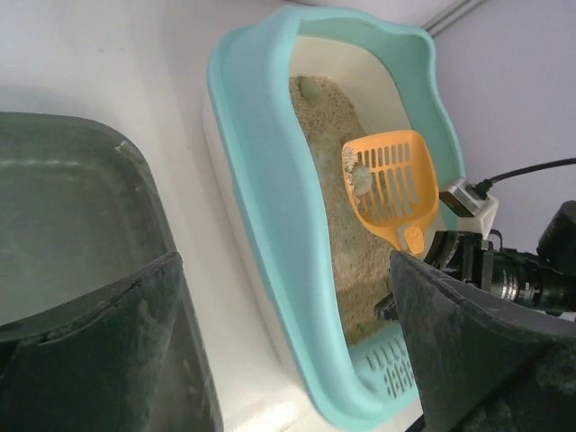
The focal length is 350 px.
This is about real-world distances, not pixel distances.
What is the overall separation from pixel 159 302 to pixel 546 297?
376 millimetres

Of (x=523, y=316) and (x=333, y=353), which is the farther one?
(x=333, y=353)

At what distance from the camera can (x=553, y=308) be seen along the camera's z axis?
349 mm

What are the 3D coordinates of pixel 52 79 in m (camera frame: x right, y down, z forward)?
(-0.242, -0.139, 0.352)

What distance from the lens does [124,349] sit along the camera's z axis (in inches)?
3.81

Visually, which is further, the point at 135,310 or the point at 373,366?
the point at 373,366

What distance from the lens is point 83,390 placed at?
77 mm

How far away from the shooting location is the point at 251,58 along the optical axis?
0.327 metres

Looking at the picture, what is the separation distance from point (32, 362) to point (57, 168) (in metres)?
0.332

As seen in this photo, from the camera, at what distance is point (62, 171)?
13.25 inches

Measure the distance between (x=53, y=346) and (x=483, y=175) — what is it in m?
0.861

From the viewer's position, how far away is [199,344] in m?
0.317

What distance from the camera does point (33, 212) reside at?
1.043 ft

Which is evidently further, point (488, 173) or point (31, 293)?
point (488, 173)

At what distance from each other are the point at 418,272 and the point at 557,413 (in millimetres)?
60

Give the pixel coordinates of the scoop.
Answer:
[389, 184]

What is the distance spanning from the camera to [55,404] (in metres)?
0.069

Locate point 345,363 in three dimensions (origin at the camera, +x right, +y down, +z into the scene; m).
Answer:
(0.052, 0.141, 0.335)
